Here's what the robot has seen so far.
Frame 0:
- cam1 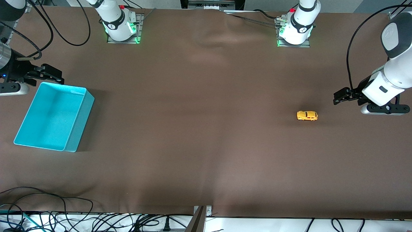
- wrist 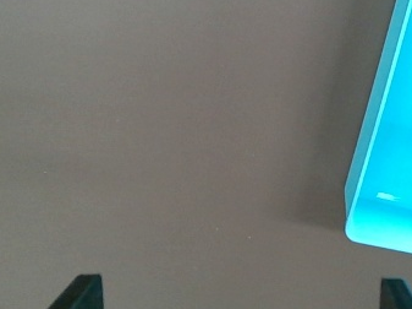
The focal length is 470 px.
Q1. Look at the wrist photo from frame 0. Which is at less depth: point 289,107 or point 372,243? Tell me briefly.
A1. Point 372,243, it seems.

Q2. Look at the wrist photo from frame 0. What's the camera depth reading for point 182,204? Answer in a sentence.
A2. The camera is 609mm from point 182,204.

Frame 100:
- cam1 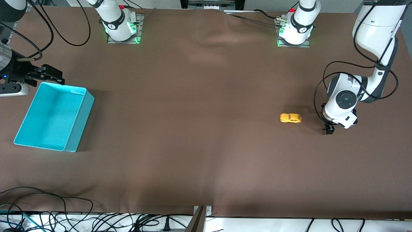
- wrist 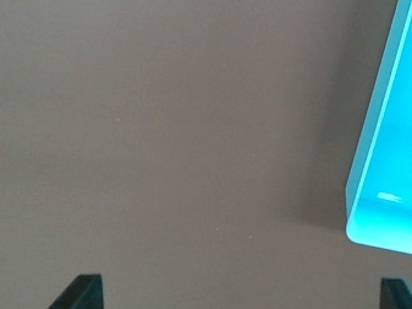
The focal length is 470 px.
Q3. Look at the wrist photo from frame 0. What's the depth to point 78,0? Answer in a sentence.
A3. I'd estimate 554mm.

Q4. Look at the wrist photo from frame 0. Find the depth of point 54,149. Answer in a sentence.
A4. I'd say 616mm.

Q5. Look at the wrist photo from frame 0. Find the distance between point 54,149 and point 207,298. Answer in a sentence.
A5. The distance is about 272mm.

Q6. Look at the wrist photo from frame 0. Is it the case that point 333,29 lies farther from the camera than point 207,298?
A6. no

